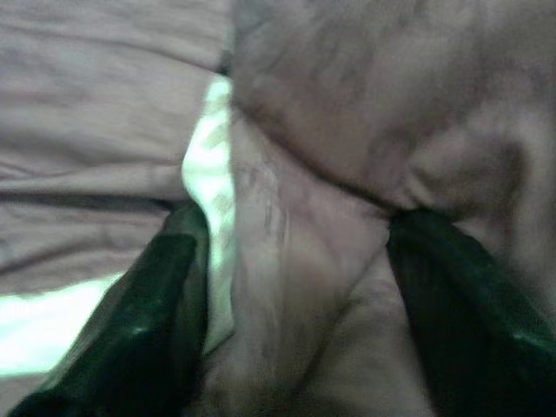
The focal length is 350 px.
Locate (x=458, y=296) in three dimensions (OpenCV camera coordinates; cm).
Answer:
(3.3, 1.7, 6.5)

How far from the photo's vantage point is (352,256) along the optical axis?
9.1 cm

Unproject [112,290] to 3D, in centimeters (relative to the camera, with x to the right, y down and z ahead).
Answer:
(-3.0, 1.6, 6.4)

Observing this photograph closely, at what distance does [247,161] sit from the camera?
0.083 m

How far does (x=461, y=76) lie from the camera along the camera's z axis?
0.073m

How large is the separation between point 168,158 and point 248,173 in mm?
25

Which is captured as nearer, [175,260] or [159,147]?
[175,260]

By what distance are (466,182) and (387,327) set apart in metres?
0.039

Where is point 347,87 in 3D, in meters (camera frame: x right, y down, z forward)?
(0.015, -0.026, 0.077)

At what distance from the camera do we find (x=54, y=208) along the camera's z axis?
3.65 inches

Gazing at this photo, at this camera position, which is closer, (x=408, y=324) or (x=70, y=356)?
(x=70, y=356)

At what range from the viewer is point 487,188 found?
0.266 ft

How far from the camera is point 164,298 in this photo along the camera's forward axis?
0.062m

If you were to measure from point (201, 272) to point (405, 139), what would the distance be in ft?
0.182

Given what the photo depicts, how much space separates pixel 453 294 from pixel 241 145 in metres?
0.055

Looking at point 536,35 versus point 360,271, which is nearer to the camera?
point 536,35

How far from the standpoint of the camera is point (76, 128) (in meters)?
0.089

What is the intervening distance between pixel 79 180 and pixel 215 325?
0.161 feet

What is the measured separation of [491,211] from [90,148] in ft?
0.323

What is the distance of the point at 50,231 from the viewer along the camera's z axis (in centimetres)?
9.0

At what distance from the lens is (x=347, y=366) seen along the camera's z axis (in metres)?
0.079
